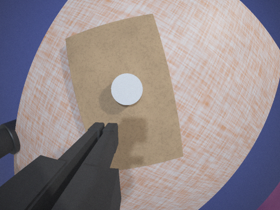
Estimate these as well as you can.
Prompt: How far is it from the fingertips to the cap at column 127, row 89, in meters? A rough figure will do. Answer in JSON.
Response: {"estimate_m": 0.07}

